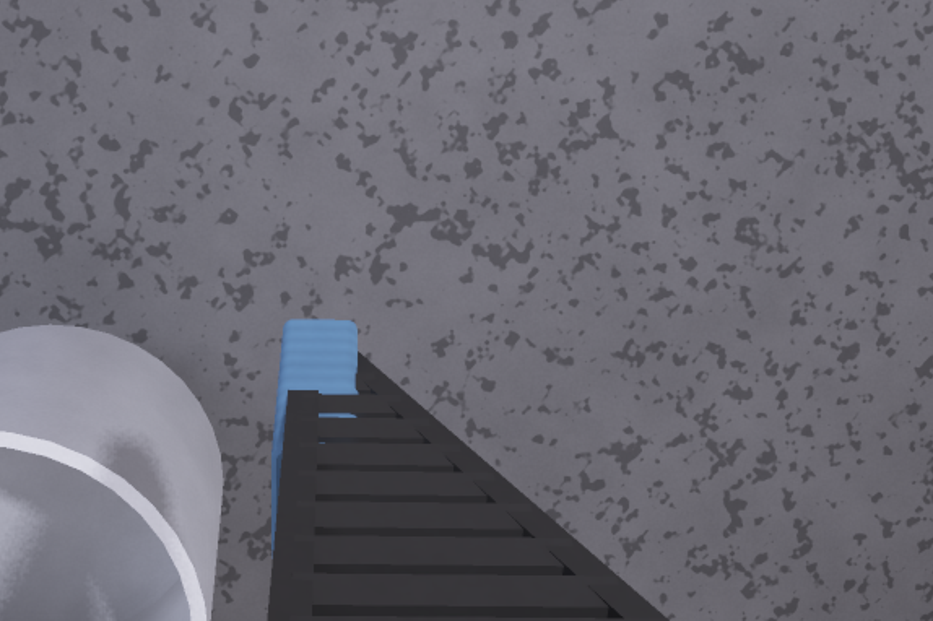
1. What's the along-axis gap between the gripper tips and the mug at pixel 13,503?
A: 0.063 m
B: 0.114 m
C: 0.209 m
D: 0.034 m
B
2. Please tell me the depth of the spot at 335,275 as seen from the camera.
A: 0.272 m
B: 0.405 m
A
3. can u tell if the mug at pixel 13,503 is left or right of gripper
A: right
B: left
B
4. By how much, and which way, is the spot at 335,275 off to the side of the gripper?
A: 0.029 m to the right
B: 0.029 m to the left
A
